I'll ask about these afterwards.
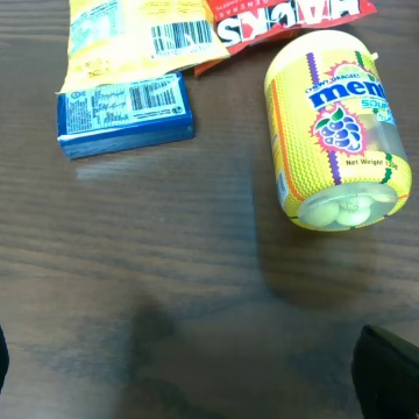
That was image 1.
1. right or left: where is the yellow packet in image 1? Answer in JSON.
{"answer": "left"}
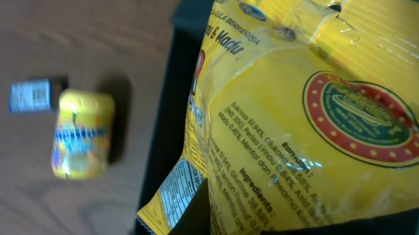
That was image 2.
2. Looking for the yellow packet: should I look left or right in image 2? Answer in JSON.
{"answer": "right"}
